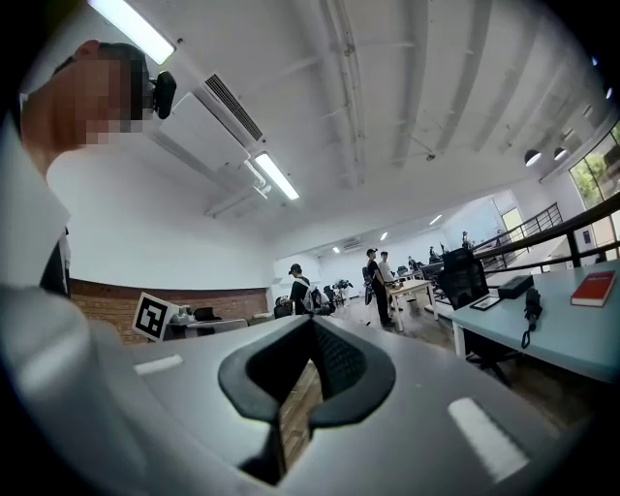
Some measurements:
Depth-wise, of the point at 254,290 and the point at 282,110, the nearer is the point at 282,110.
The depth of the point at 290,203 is 370 centimetres.
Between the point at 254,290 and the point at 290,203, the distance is 233 centimetres.
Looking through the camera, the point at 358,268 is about 570 centimetres away.
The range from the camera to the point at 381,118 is 206 centimetres.
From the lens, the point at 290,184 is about 236 centimetres away.
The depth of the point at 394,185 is 335 centimetres.
